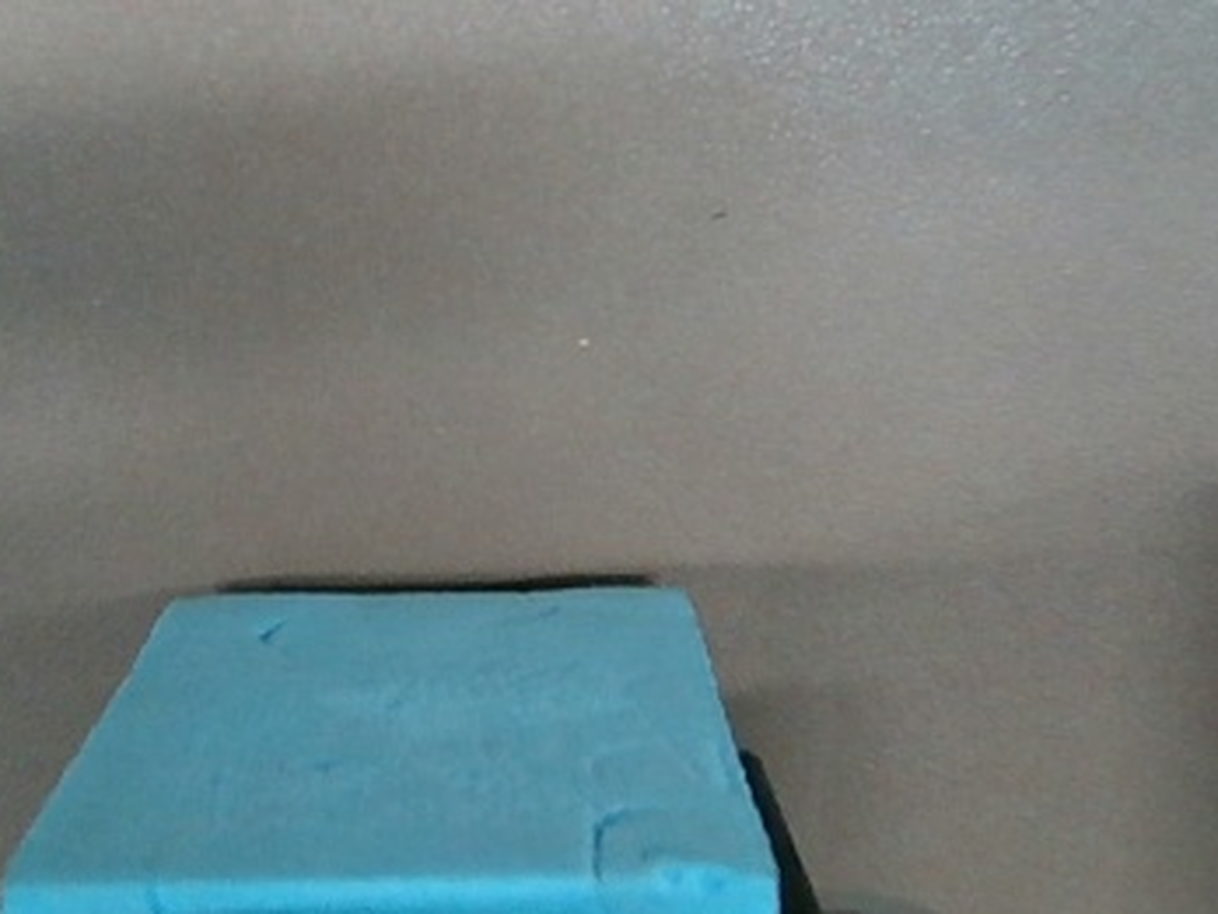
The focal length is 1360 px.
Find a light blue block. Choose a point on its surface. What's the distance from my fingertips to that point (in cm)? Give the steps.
Where the fingertips would meet: at (429, 807), depth ≈ 16.4 cm
Light blue block: at (390, 870), depth ≈ 10.9 cm
Forward = object depth − fingertip depth = 10.9 − 16.4 = -5.5 cm
Right of the fingertips ≈ 0.0 cm
Down from the fingertips ≈ -1.5 cm
Straight-line distance = √(forward² + right² + down²) = √((-5.5)² + 0.0² + (-1.5)²) = 5.7 cm
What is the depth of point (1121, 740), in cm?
17.3
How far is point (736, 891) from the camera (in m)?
0.110
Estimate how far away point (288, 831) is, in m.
0.115
